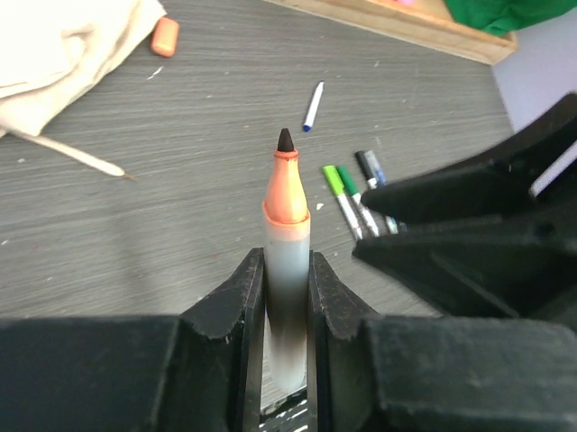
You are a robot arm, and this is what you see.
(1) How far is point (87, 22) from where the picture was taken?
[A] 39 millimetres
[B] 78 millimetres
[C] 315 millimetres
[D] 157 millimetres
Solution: [C]
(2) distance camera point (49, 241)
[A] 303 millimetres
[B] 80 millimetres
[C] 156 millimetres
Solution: [A]
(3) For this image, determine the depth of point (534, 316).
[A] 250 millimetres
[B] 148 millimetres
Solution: [B]
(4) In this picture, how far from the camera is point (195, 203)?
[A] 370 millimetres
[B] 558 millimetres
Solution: [A]
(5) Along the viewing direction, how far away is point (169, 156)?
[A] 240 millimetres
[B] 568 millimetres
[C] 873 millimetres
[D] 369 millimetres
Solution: [D]
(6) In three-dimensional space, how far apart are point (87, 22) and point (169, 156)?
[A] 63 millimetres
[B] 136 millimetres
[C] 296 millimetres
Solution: [B]
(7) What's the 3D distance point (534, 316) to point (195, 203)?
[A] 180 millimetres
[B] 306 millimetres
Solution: [B]
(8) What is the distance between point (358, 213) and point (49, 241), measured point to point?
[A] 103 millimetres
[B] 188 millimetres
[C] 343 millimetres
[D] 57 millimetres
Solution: [C]
